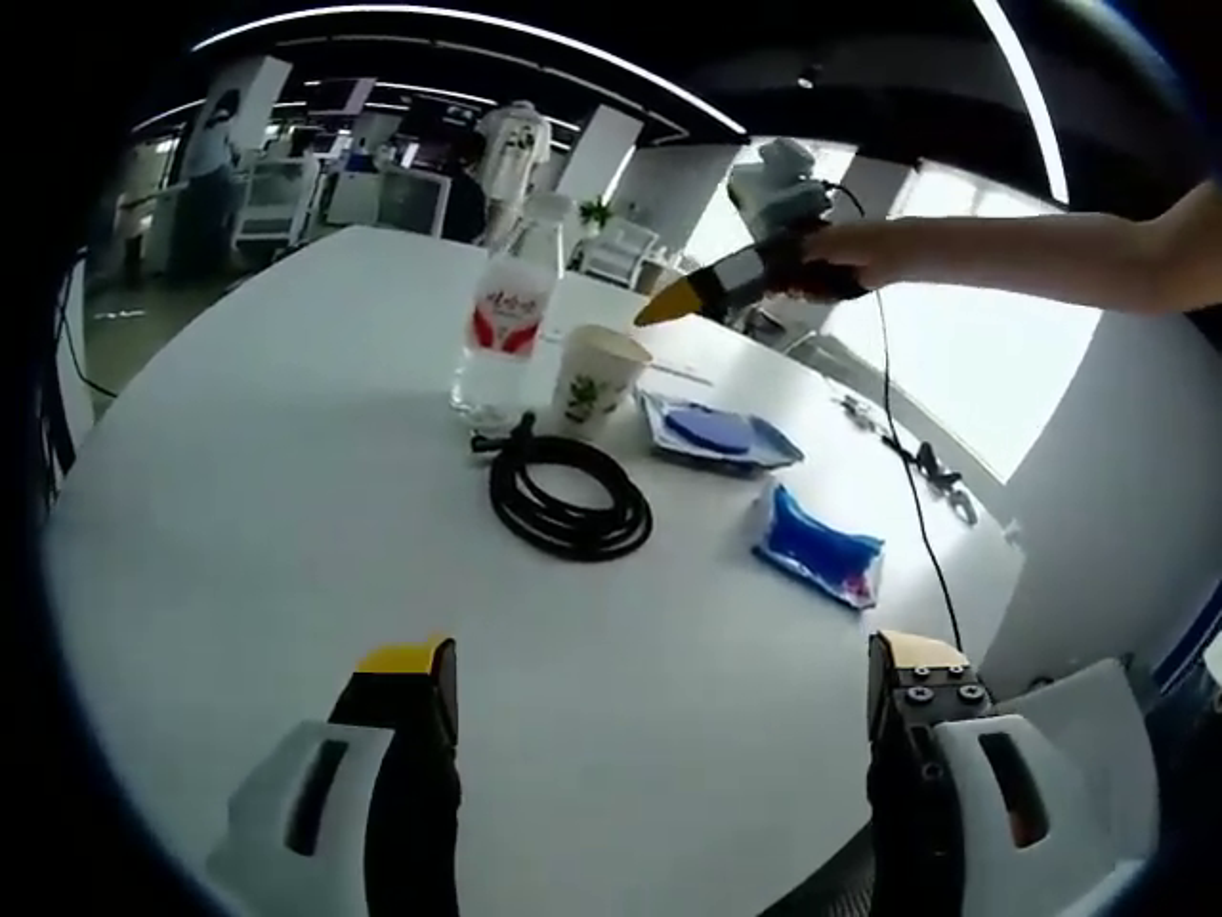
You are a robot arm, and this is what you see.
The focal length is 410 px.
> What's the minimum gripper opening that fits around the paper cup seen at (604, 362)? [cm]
5.6
